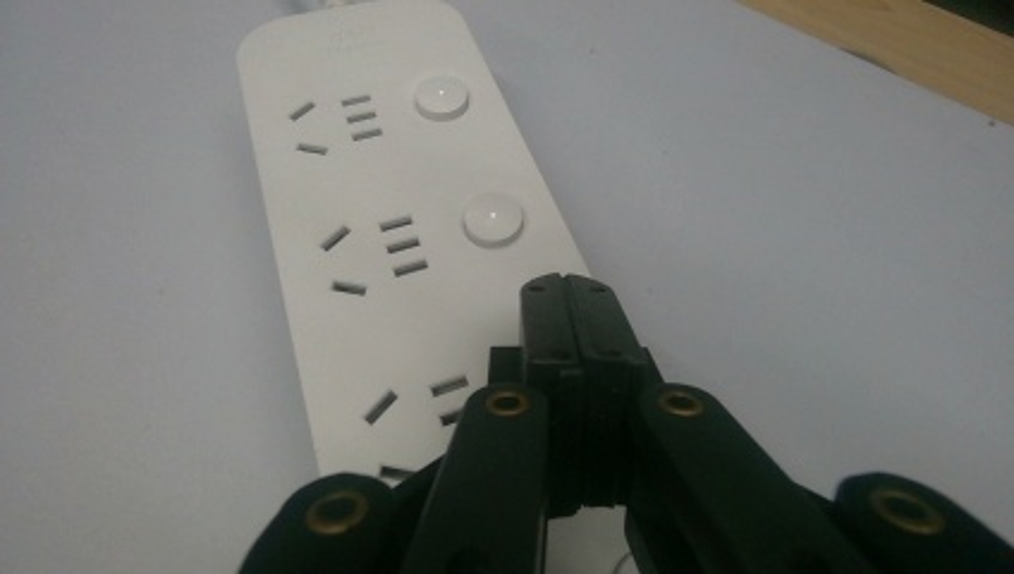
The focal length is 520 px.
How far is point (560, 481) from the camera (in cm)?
7.4
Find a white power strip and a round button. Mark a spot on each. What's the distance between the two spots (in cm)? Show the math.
White power strip: at (412, 216), depth ~ 12.4 cm
Round button: at (493, 214), depth ~ 12.4 cm
Offset in the image plane ~ 1.9 cm
Depth offset = 12.4 - 12.4 = 0.0 cm
Total distance = sqrt(offset in the image plane**2 + depth offset**2) = sqrt(1.9**2 + 0.0**2) = 1.9 cm
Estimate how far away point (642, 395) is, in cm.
6.8
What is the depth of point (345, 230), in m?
0.121
